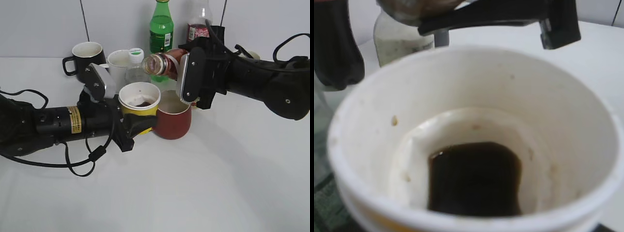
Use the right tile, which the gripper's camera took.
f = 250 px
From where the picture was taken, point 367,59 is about 15.6 in away.
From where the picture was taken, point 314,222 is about 5.1 in away.
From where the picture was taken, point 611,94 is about 13.0 in away.
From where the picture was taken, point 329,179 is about 5.3 in away.
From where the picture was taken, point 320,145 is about 4.9 in away.
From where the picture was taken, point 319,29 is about 11.3 in away.
